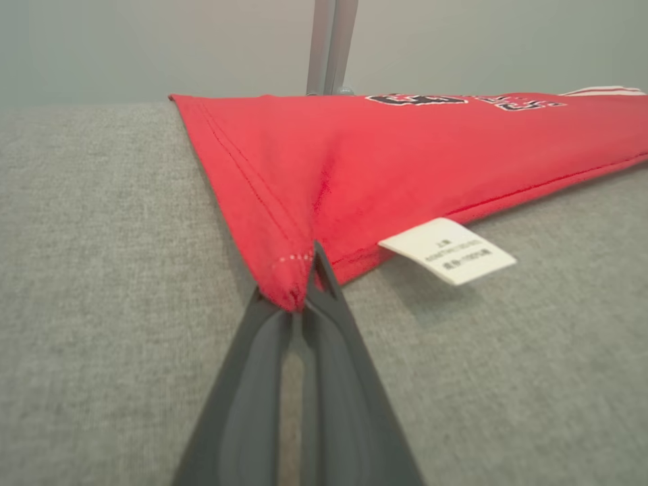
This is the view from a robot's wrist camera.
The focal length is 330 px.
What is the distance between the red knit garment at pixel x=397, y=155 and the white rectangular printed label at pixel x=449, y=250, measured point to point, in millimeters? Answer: ~69 millimeters
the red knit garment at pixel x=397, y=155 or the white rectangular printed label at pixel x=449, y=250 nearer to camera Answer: the white rectangular printed label
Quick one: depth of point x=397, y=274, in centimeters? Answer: ~11.5 centimeters
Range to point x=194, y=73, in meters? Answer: ~0.459 meters
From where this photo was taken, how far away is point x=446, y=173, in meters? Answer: ~0.153 meters
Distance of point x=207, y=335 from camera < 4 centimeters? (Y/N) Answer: N
